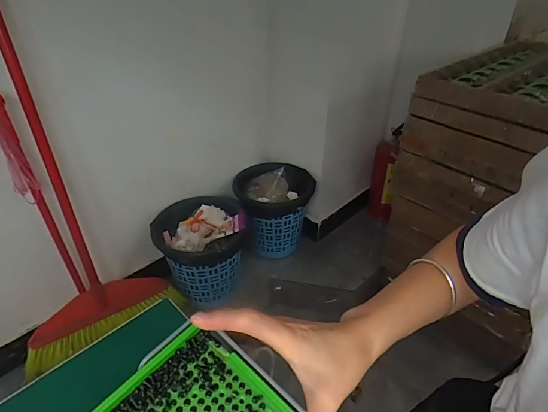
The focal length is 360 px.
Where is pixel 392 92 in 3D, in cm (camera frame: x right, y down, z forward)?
(36.7, -35.0, 110.3)

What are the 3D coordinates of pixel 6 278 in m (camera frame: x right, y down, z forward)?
(-0.668, 0.180, 0.890)

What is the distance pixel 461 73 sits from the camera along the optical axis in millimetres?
920

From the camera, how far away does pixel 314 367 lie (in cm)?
25.5

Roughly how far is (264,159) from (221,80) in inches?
15.70

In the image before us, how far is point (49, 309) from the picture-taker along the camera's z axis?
975 millimetres

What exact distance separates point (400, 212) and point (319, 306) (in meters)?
0.44

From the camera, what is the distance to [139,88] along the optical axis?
92.5cm

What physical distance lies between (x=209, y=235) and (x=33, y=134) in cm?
49.9

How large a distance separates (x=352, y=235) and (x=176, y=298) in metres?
0.71

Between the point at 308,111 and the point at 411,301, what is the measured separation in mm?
834

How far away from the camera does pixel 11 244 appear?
0.87 meters

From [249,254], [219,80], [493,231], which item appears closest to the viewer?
[493,231]

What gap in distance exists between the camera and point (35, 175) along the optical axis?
0.76m

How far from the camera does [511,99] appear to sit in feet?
2.54

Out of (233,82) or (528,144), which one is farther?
(233,82)

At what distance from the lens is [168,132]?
3.396 feet

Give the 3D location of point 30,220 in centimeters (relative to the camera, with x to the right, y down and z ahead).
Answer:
(-58.9, 3.4, 86.2)

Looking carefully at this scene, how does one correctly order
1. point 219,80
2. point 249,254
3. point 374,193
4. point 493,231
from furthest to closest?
point 374,193
point 249,254
point 219,80
point 493,231

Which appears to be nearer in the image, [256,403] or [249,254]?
[256,403]

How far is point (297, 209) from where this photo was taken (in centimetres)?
116.4

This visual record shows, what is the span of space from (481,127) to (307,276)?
707 millimetres

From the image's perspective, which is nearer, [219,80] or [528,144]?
[528,144]
